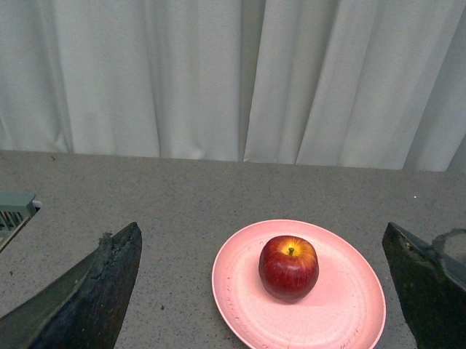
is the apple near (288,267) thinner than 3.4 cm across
No
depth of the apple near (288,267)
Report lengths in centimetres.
I'd say 34.8 cm.
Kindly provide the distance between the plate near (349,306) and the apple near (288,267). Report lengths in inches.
Somewhere around 4.4 in.
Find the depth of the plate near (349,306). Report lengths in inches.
Roughly 15.0 in.
